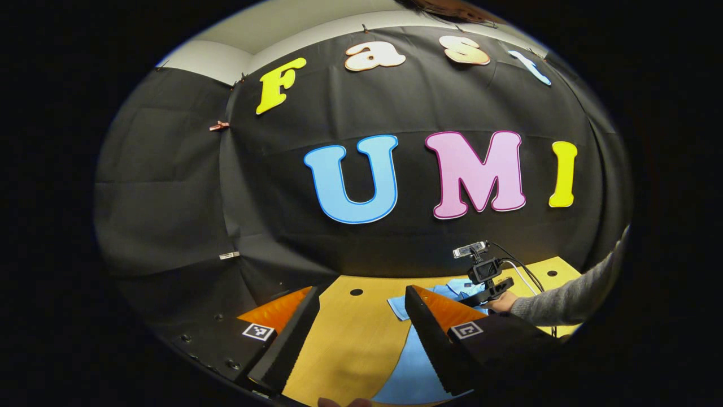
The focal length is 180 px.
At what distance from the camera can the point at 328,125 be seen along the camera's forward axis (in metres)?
0.566

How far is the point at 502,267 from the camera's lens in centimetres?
56.7

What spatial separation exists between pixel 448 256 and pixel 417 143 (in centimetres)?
48.1

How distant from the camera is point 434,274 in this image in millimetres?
674

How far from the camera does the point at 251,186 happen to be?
720 millimetres

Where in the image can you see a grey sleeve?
(565, 299)

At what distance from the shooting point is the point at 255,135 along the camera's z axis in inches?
25.43

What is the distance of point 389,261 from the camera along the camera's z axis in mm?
697

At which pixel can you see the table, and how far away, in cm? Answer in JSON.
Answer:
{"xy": [350, 340], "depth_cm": 38.5}

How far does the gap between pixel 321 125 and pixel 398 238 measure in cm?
54.3

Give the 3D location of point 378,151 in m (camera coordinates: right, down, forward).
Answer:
(0.057, -0.206, 0.552)

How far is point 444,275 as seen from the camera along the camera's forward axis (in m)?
0.663

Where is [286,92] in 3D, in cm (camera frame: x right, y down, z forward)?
(-30.8, -54.3, 55.9)

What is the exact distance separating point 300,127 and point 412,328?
0.856m

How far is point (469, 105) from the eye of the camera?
0.425 metres

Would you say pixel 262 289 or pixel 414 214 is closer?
pixel 414 214

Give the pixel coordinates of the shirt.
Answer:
[413,367]

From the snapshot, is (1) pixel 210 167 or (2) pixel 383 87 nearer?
(2) pixel 383 87

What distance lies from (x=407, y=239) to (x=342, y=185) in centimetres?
32.1
